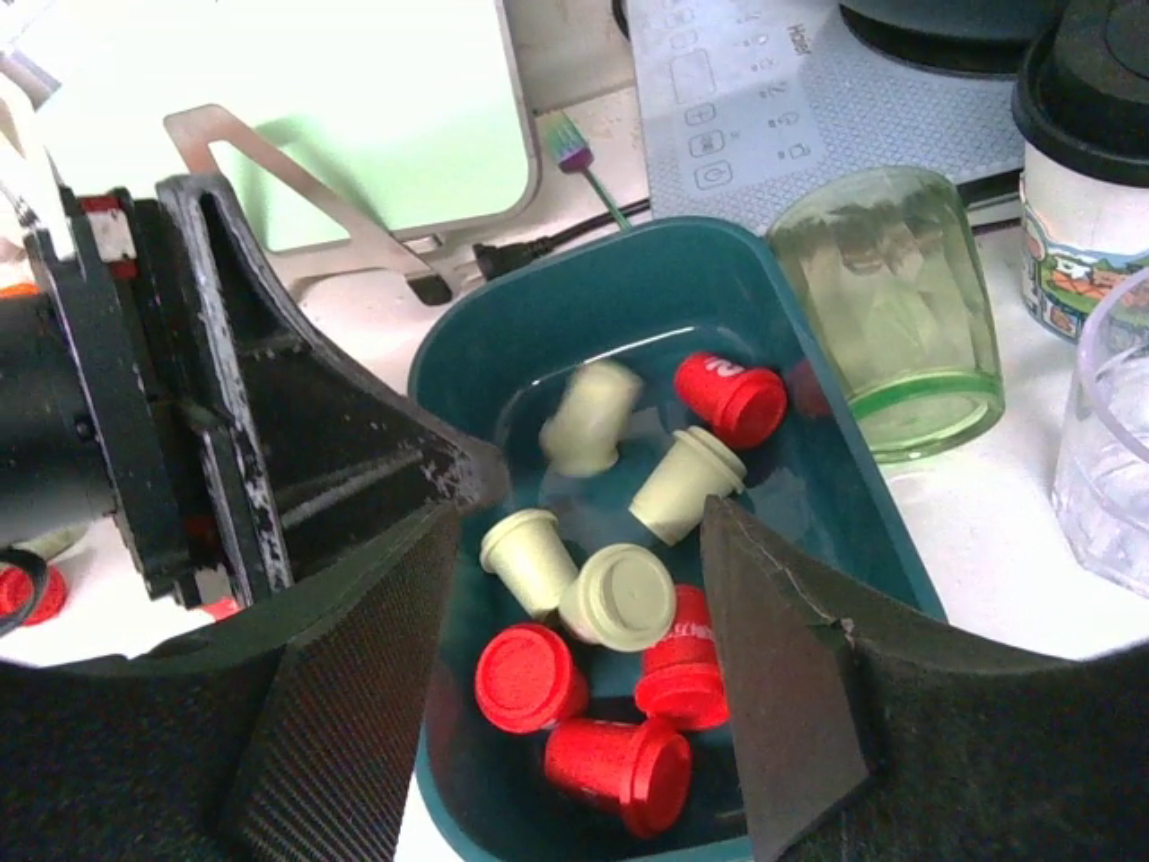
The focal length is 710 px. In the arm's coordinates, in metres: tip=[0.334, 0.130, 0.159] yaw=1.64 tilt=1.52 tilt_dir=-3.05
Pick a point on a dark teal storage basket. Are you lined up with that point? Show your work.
Dark teal storage basket: pixel (672, 288)
Spot straight below the gripper: (685, 680)
Offset right in the image ≈ 0.011 m
Offset up in the image ≈ 0.179 m
Image right, in the arm's axes = (cos(yaw), sin(yaw)) = (cos(1.64), sin(1.64)) = (-0.069, 0.998)
Image up, in the arm's axes = (-sin(yaw), cos(yaw)) = (-0.998, -0.069)
Move = offset right × image right + offset up × image up = 0.011 × (-0.069, 0.998) + 0.179 × (-0.998, -0.069) = (-0.179, -0.001) m
Target = tip + move = (0.334, 0.130) + (-0.179, -0.001) = (0.155, 0.129) m
Length of the move = √((-0.179)² + (-0.001)²) = 0.179 m
Lined up (within 0.02 m)? 0.179 ≥ 0.02, so no
